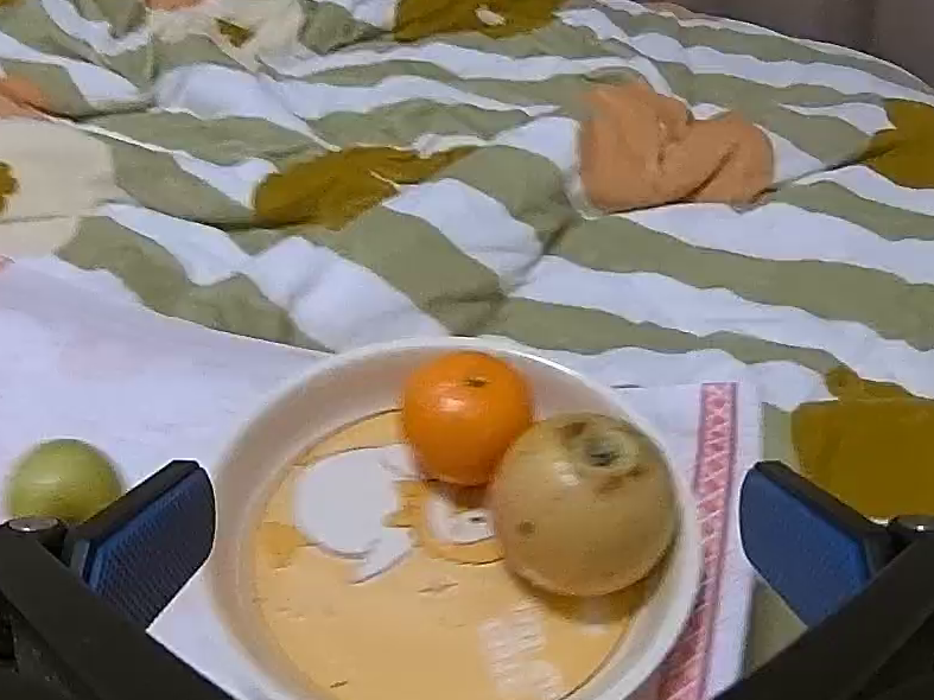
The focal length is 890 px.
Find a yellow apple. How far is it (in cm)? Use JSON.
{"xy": [585, 504], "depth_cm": 30.6}
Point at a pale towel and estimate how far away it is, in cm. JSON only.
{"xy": [78, 352], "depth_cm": 44.3}
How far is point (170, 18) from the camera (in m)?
1.105
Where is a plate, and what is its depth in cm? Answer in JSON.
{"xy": [269, 469], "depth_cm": 37.5}
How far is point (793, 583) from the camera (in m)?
0.113
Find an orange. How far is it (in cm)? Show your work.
Pixel: (464, 415)
Endpoints: (419, 472), (499, 358)
Size in the image = sqrt((499 - 419)^2 + (472 - 358)^2) = 139 px
Actual size: about 5.9 cm
Depth = focal length * actual size / size in the image = 890 * 5.9 / 139 = 37.8 cm
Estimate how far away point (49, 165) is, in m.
0.861
